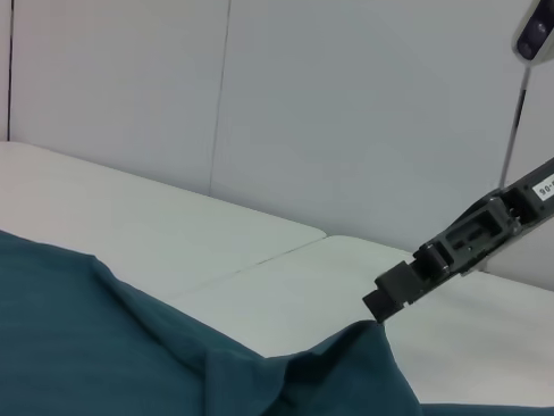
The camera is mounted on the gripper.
* **straight-line distance the pale wall seen at column 246, row 58 to the cloth peak seen at column 364, row 337:** 54 cm
* **straight-line distance the spot at column 447, row 216 to the spot at column 225, row 133:** 32 cm
* **straight-line distance the spot at column 395, row 282 to the spot at column 553, row 265:** 38 cm
* **straight-line distance the spot at column 169, row 352 to the spot at column 494, row 96:** 49 cm
* **depth to the cloth peak seen at column 364, row 337:** 46 cm
* **depth diff the pale wall seen at column 246, row 58 - the spot at column 553, row 265:** 14 cm
* **more distant: the spot at column 494, row 96 or the spot at column 225, row 133:** the spot at column 225, row 133
